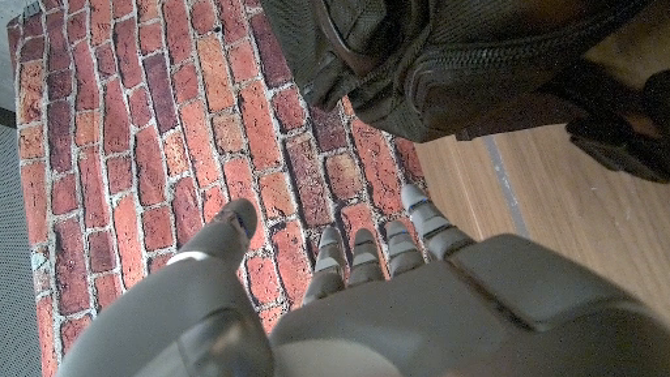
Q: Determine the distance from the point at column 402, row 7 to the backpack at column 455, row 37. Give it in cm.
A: approx 5.1 centimetres
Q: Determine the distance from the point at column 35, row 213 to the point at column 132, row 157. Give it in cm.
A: approx 24.0 centimetres
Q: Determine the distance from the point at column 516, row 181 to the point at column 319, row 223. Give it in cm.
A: approx 34.6 centimetres
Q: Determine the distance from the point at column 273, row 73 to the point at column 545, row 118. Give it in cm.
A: approx 53.9 centimetres
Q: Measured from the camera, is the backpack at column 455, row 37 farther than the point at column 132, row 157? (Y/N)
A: N
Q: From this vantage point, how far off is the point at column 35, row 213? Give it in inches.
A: Depth: 23.8 inches.
